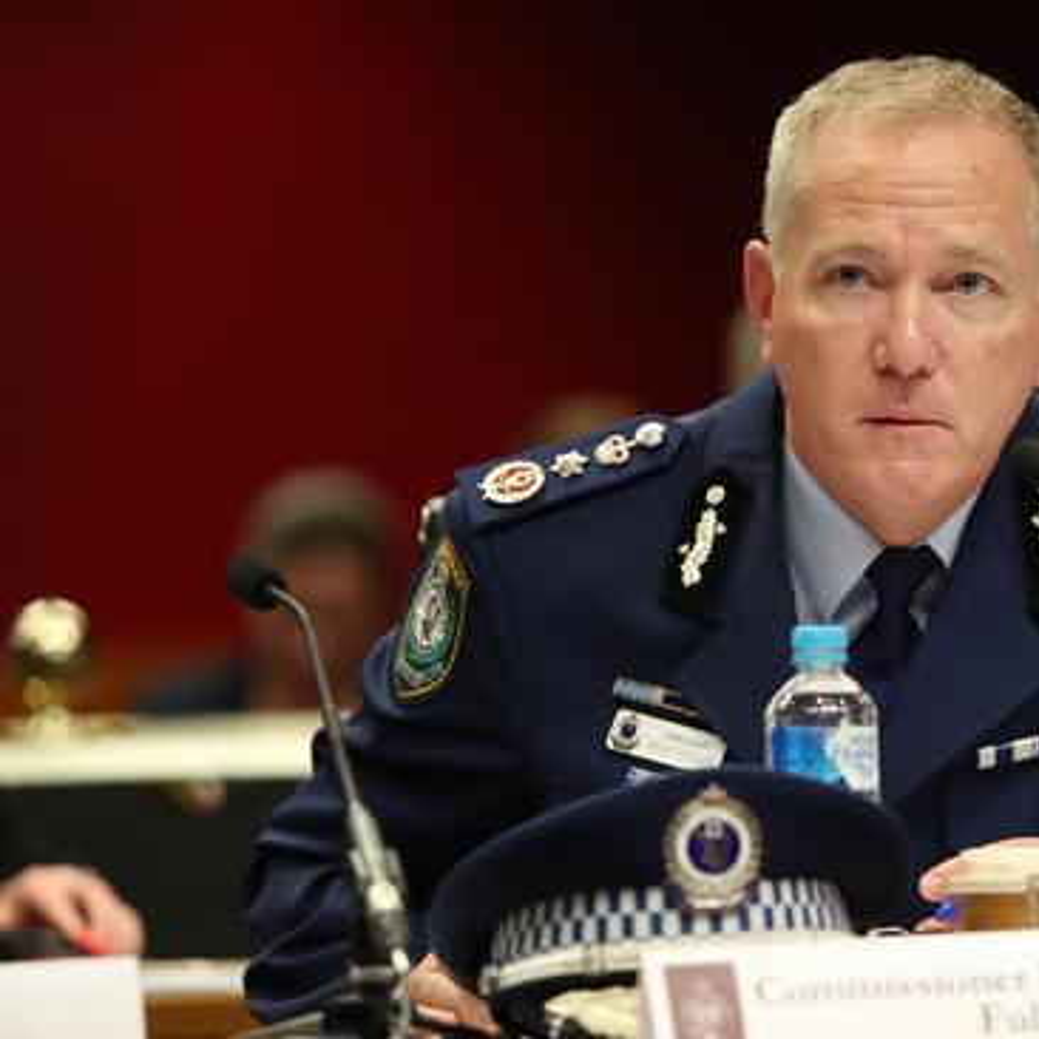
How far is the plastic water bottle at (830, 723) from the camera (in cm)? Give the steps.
Endpoints: (825, 624), (825, 783)
Physical size ≈ 12.7 cm
Apparent size = 783 - 624 = 159 px
Focal length ≈ 6970 px
Distance from the camera = focal length * physical size / apparent size = 6970 * 12.7 / 159 = 556.7 cm
